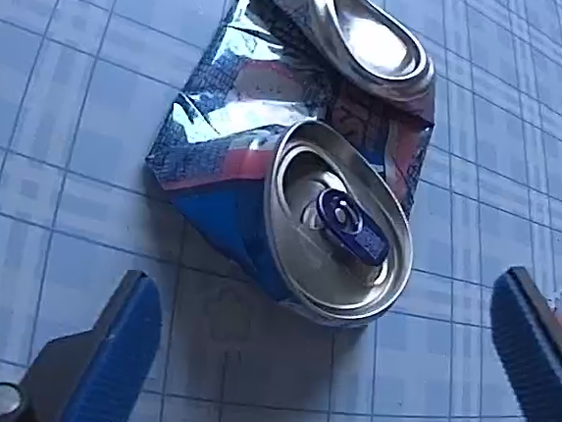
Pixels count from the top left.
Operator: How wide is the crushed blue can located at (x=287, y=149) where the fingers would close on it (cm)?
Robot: Around 8.4 centimetres
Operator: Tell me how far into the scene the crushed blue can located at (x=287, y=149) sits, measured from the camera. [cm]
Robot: Around 15.2 centimetres
